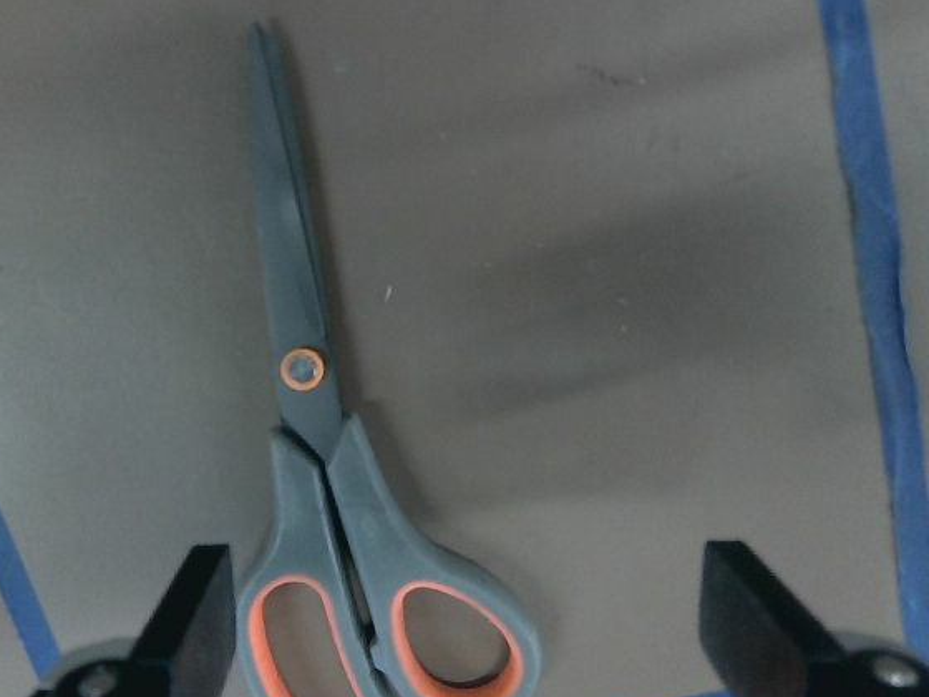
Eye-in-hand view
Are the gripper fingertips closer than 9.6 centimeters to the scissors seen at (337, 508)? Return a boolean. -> True
